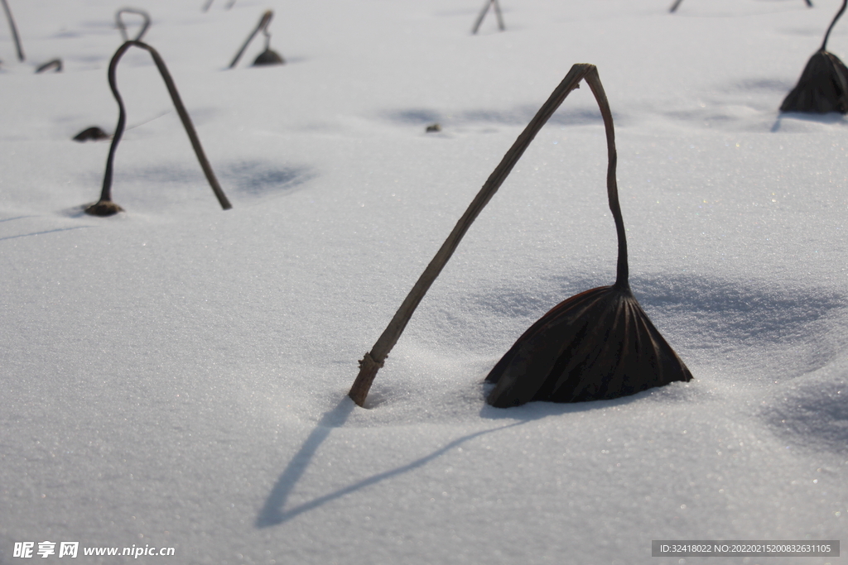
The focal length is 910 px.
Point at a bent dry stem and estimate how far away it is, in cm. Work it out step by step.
Position in the image: (474, 211)
Edges: (350, 396), (602, 86)
Span in pixels = √((602 − 350)² + (396 − 86)²) = 400 px
Real span ≈ 20.0 cm
Depth = focal length × real span / span in pixels = 910 × 20.0 / 400 = 45.5 cm
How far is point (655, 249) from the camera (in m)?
0.62
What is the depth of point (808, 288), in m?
0.54
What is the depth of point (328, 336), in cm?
55.9
